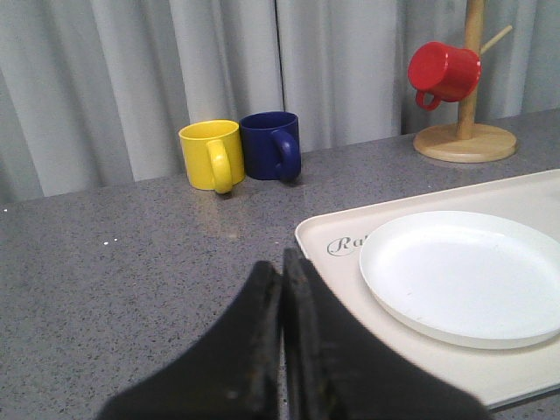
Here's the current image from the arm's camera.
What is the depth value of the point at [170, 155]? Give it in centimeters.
69.6 cm
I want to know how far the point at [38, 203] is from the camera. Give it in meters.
0.656 m
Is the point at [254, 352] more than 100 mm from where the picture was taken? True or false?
false
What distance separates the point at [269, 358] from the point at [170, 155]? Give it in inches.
25.5 in
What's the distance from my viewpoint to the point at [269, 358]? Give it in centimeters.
7.9 cm
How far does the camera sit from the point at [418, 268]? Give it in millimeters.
415 mm
